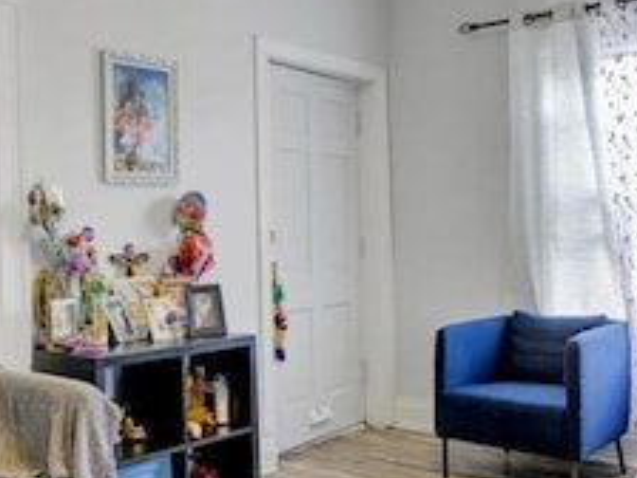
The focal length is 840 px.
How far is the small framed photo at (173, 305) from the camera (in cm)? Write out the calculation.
Edge pixels: (174, 277), (174, 337)
True size ≈ 24.3 cm
Size in pixels = 337 − 277 = 60 px
Distance from the camera = focal length × true size / size in pixels = 840 × 24.3 / 60 = 340.2 cm
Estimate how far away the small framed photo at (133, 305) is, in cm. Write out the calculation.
Edge pixels: (134, 277), (134, 341)
True size ≈ 25.5 cm
Size in pixels = 341 − 277 = 64 px
Distance from the camera = focal length × true size / size in pixels = 840 × 25.5 / 64 = 334.7 cm
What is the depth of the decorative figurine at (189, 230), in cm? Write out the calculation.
Edge pixels: (191, 191), (191, 281)
True size ≈ 38.6 cm
Size in pixels = 281 − 191 = 90 px
Distance from the camera = focal length × true size / size in pixels = 840 × 38.6 / 90 = 360.3 cm
